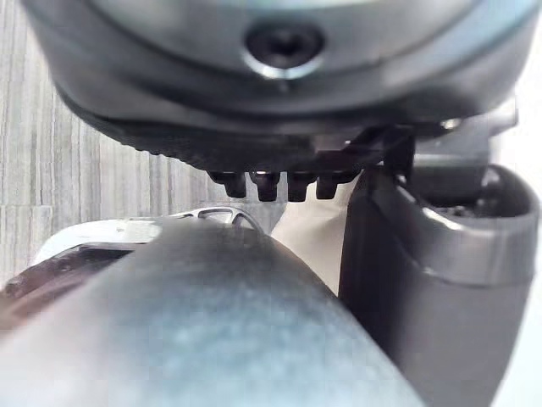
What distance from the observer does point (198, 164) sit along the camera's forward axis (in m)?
0.085

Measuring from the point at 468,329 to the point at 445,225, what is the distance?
0.021 meters

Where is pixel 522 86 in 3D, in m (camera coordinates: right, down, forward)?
(0.102, -0.056, 0.105)

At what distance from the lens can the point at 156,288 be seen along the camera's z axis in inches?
2.71

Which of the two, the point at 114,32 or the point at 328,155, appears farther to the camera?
the point at 328,155

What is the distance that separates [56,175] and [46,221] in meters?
0.109

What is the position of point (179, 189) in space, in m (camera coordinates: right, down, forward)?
(-0.246, -0.066, 0.602)

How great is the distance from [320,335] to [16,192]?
0.789m

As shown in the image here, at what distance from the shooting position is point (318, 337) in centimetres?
5.5

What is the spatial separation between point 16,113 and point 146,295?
0.773m

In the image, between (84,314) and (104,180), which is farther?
(104,180)

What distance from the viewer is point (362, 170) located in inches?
2.83

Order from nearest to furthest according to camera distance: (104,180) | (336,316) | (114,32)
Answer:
(114,32) < (336,316) < (104,180)

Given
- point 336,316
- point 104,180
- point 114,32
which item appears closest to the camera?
point 114,32

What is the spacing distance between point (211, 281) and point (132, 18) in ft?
0.197

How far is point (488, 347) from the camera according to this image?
0.157 ft

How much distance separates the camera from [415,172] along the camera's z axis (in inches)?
2.04

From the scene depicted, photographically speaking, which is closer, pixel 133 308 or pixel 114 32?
pixel 114 32

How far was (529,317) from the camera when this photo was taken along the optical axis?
8.7 cm

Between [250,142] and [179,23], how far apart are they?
2.6 centimetres

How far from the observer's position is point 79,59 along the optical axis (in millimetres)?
44

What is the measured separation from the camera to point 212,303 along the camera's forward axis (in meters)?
0.065

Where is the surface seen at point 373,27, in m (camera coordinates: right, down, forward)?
(0.014, -0.030, 0.040)
